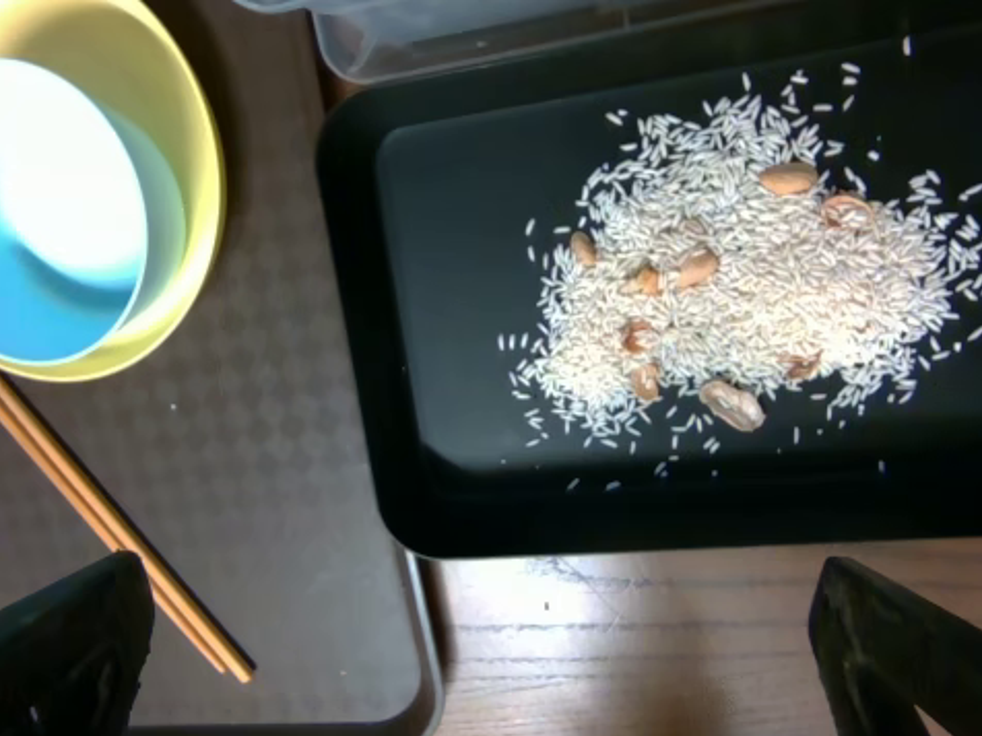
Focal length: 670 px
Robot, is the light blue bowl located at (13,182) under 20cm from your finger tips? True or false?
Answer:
False
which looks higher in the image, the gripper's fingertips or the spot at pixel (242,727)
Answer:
The gripper's fingertips
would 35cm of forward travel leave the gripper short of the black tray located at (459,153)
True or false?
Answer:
False
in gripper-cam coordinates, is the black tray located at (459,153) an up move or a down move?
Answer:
up
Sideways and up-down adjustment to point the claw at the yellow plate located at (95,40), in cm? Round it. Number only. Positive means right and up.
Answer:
[-17, 8]
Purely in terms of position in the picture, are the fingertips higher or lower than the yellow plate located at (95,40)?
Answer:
Lower
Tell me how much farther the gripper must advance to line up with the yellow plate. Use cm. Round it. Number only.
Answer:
25
